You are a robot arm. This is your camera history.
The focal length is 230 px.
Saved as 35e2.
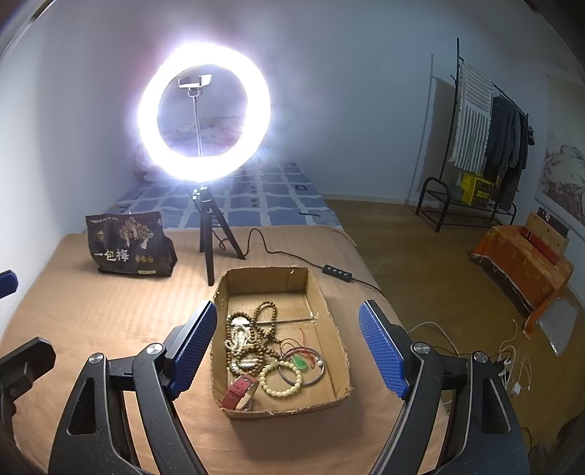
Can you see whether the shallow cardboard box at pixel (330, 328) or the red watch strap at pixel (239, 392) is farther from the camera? shallow cardboard box
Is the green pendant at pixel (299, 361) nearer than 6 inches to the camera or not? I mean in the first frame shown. No.
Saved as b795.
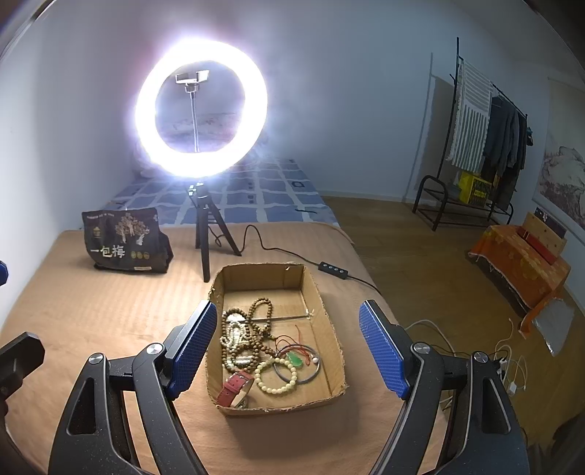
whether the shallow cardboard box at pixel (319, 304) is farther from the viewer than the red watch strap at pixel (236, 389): Yes.
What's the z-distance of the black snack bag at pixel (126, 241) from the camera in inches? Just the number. 16.4
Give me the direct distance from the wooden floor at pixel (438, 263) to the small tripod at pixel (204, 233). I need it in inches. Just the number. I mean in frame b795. 52.0
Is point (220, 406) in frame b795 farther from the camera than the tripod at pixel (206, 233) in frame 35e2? No.
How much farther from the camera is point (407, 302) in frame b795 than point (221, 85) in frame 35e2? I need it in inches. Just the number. 23.0
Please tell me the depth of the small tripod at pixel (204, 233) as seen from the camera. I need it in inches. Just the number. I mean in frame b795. 17.6
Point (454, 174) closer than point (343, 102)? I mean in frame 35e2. No.
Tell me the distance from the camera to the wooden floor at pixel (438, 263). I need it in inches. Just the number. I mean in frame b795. 45.5
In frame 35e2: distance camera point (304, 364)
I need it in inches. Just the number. 12.1
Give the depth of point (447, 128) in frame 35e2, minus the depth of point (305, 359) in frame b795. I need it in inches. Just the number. 48.6
